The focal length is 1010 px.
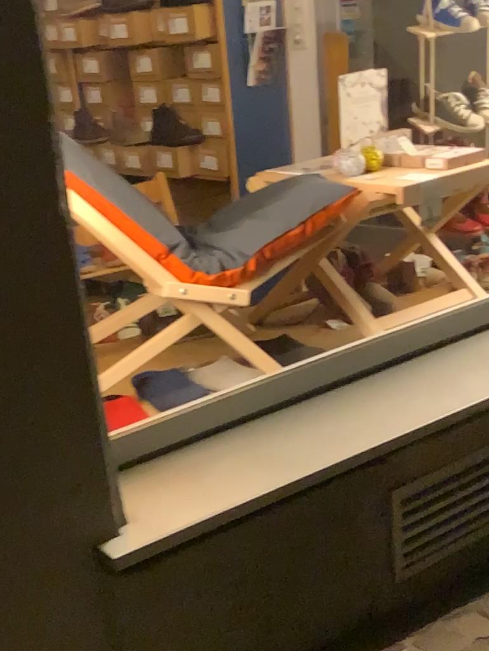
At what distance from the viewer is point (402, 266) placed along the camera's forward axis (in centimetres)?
333

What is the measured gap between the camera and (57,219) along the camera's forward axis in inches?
62.8

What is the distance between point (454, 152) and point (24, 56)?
56.8 inches

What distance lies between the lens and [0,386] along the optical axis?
1.58 m

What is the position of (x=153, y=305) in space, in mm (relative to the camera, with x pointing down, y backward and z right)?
(-46, -2345, -211)

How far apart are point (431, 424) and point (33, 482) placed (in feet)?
2.96

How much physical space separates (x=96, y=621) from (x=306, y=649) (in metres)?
0.50

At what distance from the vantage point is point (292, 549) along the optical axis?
6.51 feet

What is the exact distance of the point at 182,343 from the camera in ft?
7.99

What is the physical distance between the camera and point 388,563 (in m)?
2.18

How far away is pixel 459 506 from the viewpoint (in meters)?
2.30

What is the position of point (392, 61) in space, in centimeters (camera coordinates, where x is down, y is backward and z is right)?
(-94, -376, 52)

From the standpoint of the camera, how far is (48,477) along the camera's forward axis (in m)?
1.67

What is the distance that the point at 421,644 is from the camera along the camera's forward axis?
2.09 metres

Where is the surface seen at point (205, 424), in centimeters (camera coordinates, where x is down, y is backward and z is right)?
(21, -210, -8)
